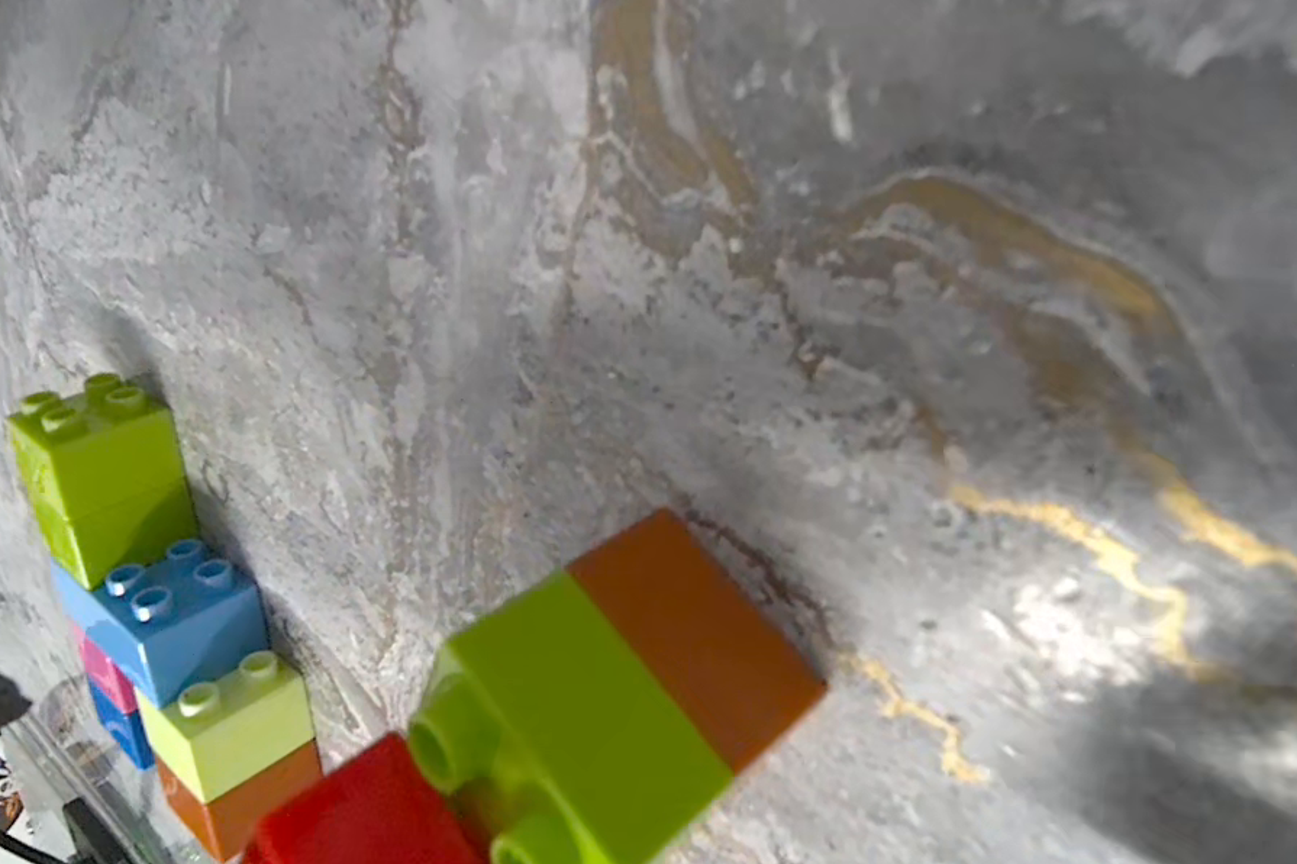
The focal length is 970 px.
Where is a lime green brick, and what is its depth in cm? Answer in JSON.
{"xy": [560, 750], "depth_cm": 10.3}
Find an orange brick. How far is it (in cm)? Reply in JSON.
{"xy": [694, 628], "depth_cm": 12.0}
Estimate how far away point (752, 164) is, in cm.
10.5
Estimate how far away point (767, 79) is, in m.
0.100
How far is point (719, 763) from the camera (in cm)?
10.9
